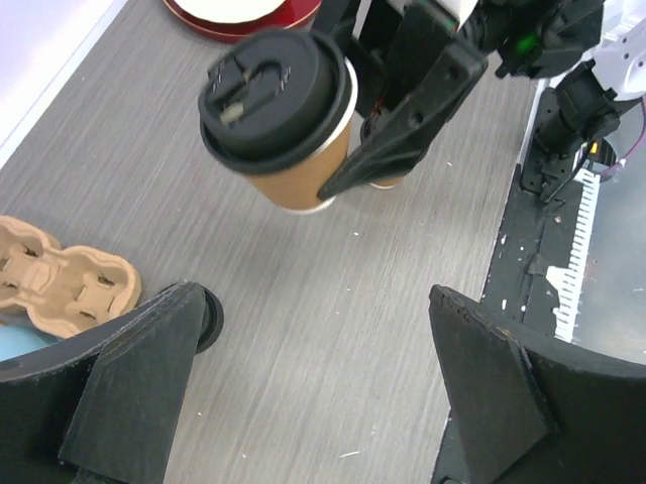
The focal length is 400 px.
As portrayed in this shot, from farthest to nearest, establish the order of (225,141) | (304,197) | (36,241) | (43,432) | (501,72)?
(36,241) → (501,72) → (304,197) → (225,141) → (43,432)

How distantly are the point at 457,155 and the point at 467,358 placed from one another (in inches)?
21.67

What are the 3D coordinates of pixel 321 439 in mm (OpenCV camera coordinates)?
(-3, 235, 475)

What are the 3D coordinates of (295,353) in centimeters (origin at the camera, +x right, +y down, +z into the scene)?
(-3.7, 13.9, 50.5)

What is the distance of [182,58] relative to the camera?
641 millimetres

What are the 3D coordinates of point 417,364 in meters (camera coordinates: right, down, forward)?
(0.120, 0.155, 0.507)

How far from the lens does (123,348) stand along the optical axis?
8.9cm

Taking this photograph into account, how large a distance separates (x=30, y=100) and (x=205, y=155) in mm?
291

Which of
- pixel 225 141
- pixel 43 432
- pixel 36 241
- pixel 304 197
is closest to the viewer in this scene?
pixel 43 432

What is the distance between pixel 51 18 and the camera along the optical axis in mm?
597

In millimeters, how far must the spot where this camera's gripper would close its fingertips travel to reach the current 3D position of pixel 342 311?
383

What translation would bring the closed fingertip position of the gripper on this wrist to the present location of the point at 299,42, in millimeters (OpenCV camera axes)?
(-9, -122, 54)

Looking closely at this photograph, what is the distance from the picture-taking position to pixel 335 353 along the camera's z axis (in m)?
0.51

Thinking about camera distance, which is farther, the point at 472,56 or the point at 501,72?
the point at 501,72

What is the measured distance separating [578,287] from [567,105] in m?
0.25

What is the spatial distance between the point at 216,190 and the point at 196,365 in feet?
0.80

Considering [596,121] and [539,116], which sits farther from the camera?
[539,116]

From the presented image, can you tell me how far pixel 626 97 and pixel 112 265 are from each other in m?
0.64

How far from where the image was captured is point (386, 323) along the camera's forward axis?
0.52m

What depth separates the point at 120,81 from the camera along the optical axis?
0.62 m

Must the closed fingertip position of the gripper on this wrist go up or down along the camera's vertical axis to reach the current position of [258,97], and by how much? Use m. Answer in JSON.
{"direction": "up", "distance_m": 0.094}

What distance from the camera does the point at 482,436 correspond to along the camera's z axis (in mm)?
101

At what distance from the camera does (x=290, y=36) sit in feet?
0.68

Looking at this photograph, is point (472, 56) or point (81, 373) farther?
point (472, 56)

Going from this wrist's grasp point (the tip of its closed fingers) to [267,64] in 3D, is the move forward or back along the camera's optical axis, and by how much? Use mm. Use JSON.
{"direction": "forward", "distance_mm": 61}

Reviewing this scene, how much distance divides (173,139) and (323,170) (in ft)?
1.42

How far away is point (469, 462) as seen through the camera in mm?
110
